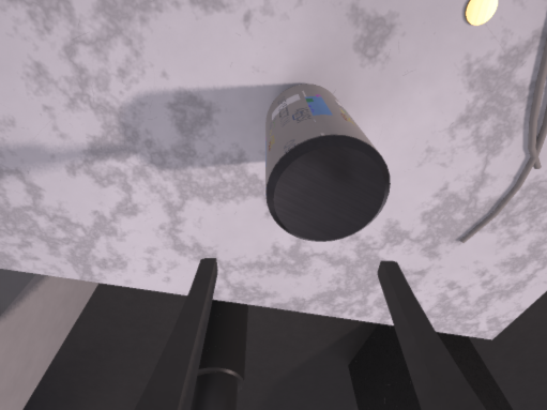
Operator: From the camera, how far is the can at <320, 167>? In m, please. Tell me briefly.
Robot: Close to 0.146 m.
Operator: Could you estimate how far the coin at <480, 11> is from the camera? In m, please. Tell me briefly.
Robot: I'd say 0.213 m.
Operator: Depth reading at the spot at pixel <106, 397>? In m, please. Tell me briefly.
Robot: Maybe 2.150 m.
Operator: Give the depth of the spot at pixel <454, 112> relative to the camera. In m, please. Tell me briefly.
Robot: Somewhere near 0.255 m.
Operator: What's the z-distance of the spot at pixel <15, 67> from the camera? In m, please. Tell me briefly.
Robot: Around 0.229 m.
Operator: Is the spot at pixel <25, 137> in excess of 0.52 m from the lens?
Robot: No
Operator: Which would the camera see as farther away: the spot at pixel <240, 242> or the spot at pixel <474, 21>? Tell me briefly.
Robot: That would be the spot at pixel <240, 242>.
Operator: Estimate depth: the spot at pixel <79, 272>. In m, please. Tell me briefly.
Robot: About 0.350 m.
